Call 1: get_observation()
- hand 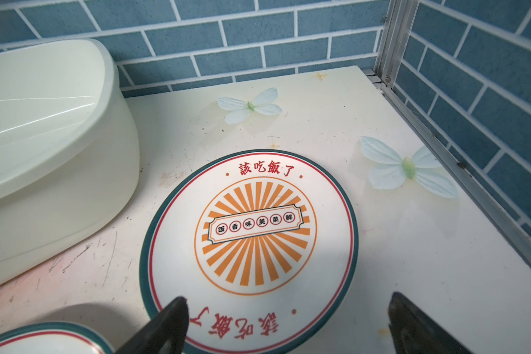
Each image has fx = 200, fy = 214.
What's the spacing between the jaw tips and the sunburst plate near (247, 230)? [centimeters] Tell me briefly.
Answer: Roughly 10.3 cm.
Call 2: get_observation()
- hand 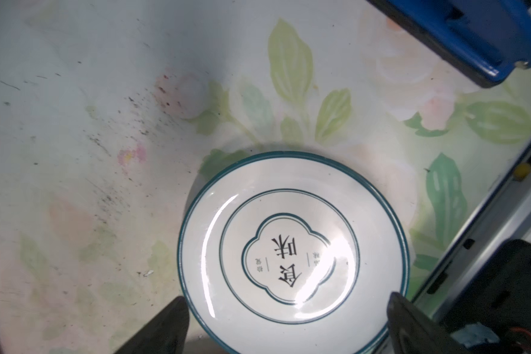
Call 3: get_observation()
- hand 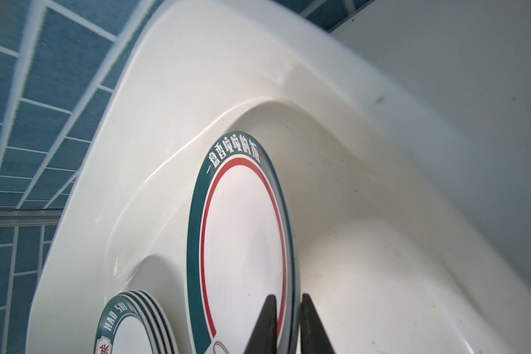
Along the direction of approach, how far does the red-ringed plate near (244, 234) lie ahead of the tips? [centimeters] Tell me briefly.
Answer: 6.7 cm or so.
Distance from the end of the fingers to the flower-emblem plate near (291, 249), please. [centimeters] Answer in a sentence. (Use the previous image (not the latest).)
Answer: That's about 8.0 cm.
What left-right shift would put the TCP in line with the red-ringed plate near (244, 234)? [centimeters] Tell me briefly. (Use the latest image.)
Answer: For the red-ringed plate near (244, 234): 3.0 cm left.
